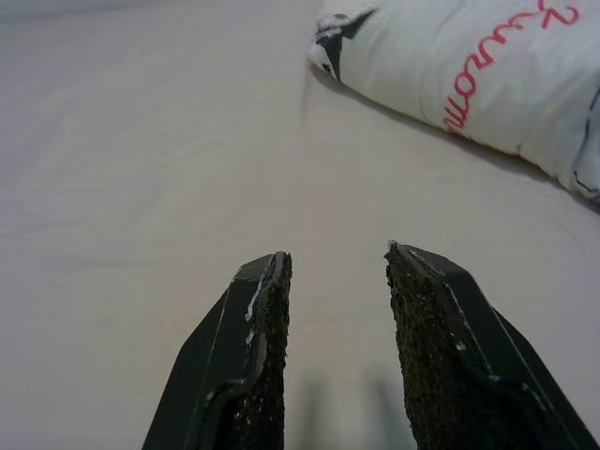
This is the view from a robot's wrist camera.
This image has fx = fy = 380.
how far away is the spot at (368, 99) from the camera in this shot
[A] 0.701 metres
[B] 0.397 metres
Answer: B
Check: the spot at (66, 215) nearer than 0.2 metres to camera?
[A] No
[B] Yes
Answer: A
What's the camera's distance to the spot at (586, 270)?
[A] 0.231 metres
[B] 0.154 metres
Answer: A
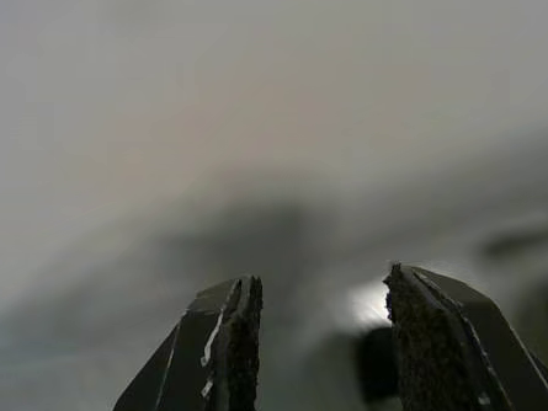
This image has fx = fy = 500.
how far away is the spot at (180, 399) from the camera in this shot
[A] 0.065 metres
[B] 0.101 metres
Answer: A
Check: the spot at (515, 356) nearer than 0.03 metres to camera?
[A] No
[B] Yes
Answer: A
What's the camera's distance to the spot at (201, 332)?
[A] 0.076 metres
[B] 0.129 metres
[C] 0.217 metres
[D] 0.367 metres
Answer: A
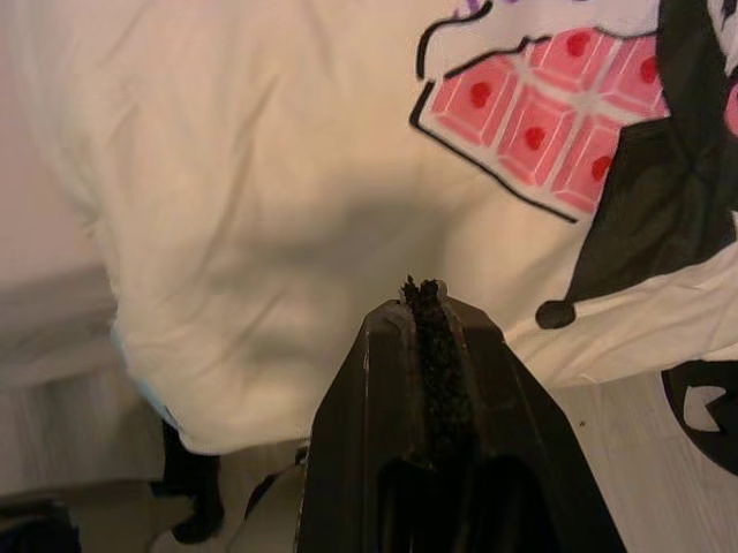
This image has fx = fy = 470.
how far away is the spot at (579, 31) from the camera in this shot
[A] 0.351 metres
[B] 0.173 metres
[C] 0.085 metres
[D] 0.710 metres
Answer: B
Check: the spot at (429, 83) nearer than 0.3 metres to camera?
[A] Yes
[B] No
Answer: A
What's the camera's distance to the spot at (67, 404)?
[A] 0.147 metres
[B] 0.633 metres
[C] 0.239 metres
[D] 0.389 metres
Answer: B
